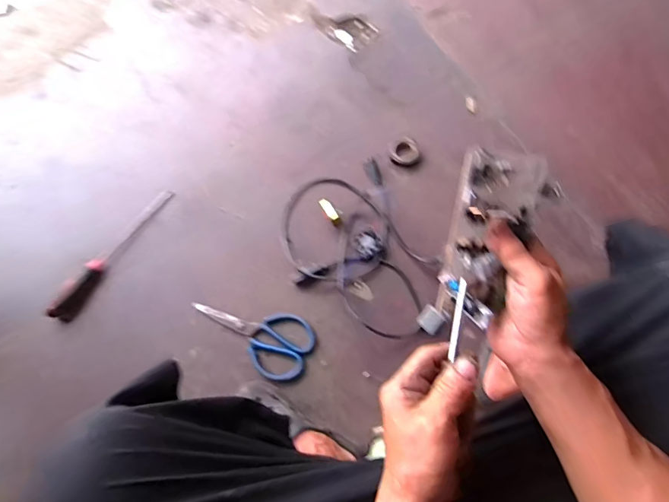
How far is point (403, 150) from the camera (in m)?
0.861
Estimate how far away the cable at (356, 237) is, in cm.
80.1
